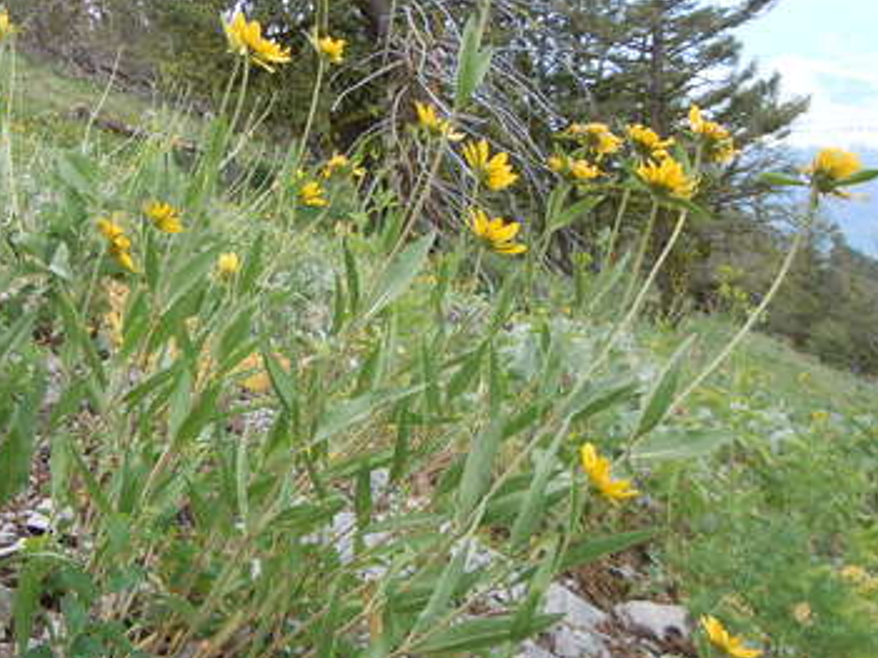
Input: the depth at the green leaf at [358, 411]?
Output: Estimated at 0.811 meters.
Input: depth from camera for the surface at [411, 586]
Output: About 0.801 meters.
